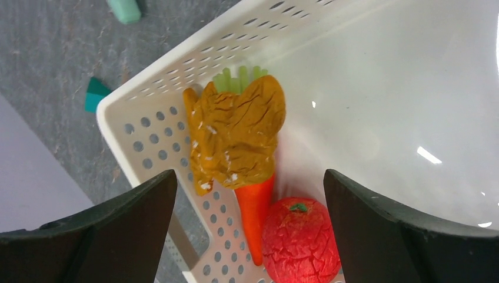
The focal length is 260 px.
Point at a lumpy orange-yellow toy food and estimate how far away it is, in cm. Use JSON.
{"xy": [236, 121], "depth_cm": 15.6}
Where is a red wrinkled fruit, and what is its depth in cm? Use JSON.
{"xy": [300, 250], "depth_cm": 17.5}
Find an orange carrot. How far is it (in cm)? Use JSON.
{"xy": [253, 194], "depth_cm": 21.1}
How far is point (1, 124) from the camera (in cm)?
41.7
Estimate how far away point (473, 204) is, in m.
0.170
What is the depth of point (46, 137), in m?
0.385
